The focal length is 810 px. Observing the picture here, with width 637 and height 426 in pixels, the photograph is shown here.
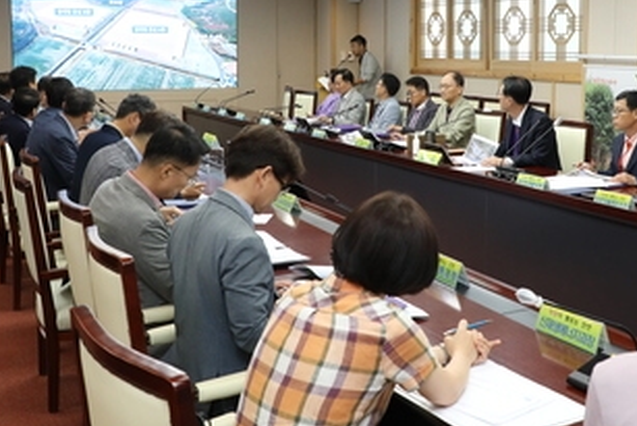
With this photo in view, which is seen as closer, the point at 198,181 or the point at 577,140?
the point at 198,181

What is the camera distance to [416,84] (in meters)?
6.39

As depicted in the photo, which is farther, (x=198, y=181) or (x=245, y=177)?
(x=198, y=181)

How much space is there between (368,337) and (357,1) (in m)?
9.92

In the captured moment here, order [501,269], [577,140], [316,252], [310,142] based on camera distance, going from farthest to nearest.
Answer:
[310,142] → [577,140] → [501,269] → [316,252]

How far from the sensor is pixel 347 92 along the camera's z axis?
7.72 metres

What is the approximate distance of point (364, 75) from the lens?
1051 centimetres

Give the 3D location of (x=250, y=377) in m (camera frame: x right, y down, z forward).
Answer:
(-0.12, 0.30, 1.52)

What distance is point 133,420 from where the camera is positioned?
1306mm

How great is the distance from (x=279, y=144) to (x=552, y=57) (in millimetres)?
5975

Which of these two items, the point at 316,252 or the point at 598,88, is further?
the point at 598,88

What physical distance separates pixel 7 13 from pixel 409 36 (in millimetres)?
5132

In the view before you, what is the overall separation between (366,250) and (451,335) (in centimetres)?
43

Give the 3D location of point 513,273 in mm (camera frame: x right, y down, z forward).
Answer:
(949, 289, 3912)

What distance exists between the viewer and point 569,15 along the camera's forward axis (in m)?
7.22

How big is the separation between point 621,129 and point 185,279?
3.09 meters

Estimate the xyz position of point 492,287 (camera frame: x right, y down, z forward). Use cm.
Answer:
(50, 21, 231)

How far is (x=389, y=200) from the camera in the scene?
157 centimetres

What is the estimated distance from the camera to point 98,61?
10760 mm

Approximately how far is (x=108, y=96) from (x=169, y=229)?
869cm

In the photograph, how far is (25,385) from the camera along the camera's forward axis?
3496mm

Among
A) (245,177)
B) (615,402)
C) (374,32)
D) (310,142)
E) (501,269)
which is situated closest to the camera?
(615,402)

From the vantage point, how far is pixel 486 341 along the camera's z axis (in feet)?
5.97
